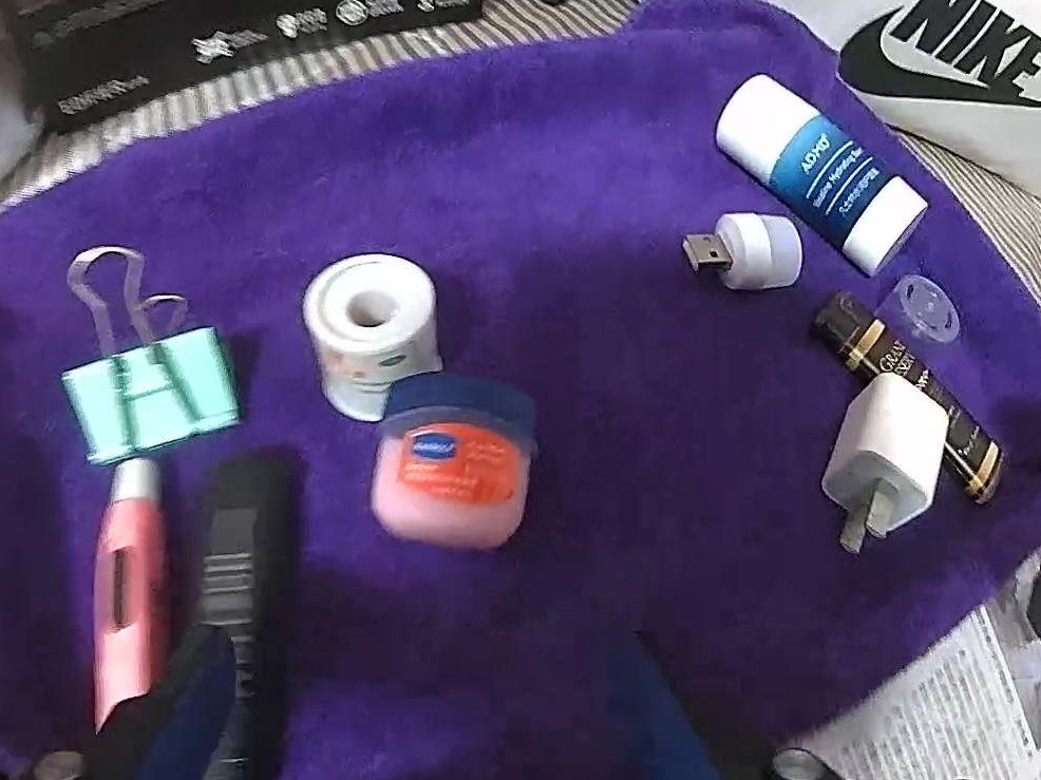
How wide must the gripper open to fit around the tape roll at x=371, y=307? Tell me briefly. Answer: Somewhere near 1 inch.
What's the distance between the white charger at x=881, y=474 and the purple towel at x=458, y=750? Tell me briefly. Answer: Around 5 inches, point to point.
